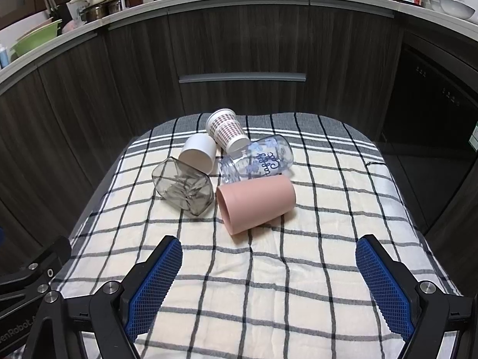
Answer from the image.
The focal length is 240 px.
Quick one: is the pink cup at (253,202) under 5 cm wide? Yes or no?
No
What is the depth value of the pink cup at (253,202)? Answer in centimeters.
About 32.7 cm
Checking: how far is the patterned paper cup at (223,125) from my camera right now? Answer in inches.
About 18.7 in
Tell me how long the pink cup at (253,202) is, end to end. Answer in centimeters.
About 12.3 cm
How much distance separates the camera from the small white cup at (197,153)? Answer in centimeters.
About 41.5 cm
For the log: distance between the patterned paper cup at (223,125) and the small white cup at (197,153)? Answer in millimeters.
About 94 mm
